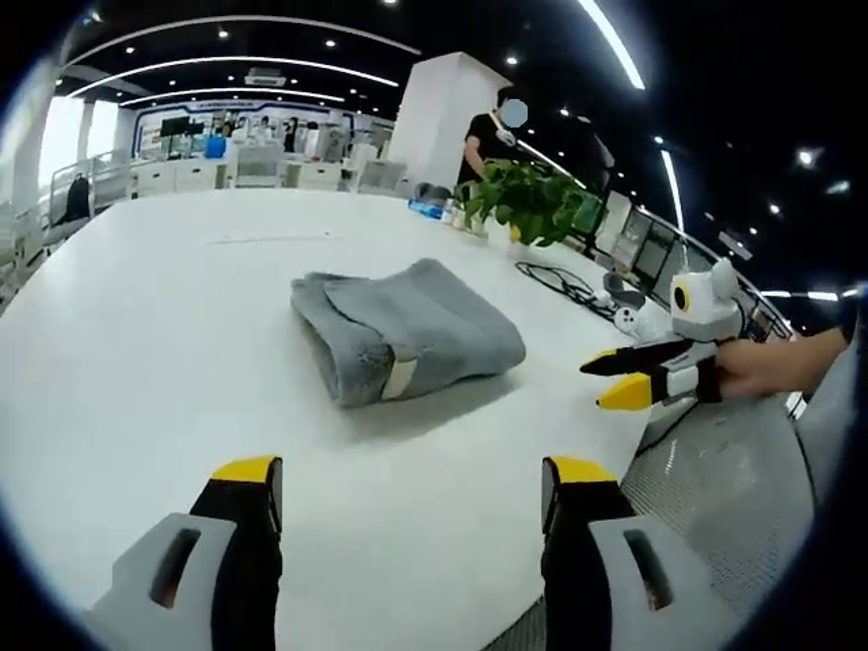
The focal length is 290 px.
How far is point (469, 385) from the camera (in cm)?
26.8
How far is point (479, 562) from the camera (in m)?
0.128
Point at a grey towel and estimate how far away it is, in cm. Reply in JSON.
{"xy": [402, 335], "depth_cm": 21.6}
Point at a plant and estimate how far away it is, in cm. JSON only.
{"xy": [540, 202], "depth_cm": 66.6}
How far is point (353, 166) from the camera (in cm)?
257.8
